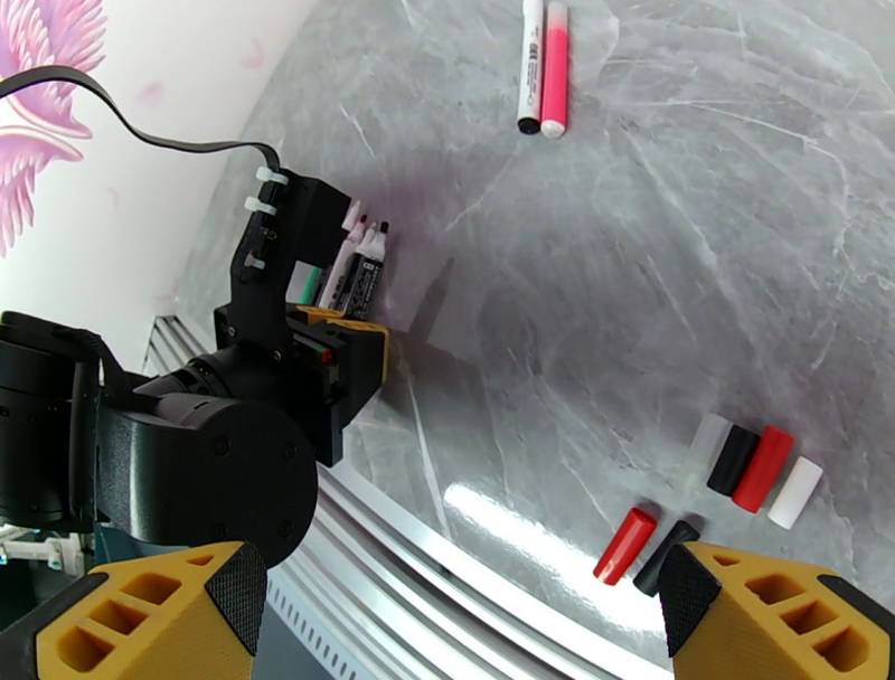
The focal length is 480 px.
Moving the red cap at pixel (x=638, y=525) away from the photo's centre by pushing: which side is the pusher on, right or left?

left

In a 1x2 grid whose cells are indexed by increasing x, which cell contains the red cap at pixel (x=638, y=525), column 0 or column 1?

column 1

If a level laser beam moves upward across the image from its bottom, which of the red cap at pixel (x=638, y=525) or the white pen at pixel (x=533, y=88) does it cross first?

the red cap

